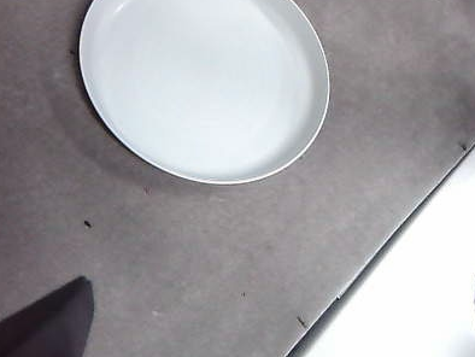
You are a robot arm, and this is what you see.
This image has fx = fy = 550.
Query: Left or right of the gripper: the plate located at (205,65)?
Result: left
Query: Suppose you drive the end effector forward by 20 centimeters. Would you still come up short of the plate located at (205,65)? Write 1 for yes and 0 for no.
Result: 1
